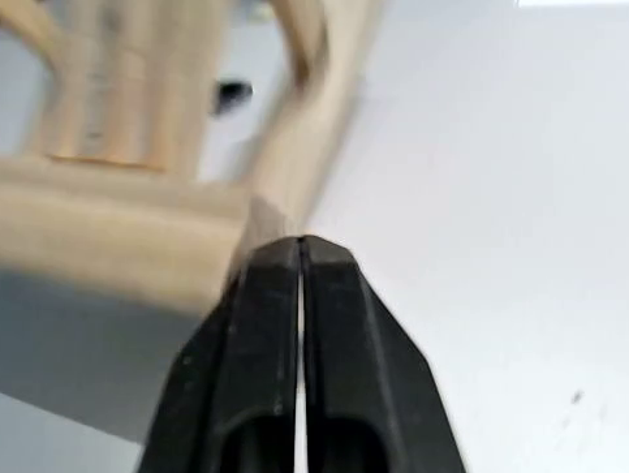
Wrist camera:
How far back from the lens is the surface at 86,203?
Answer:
103 millimetres
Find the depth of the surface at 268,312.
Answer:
66 millimetres
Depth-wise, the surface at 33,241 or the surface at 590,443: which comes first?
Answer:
the surface at 33,241
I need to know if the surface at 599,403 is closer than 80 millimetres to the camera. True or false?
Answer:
false
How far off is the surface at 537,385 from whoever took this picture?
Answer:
170 millimetres
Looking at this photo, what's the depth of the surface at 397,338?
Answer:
66 millimetres
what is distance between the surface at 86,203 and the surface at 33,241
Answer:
19 millimetres
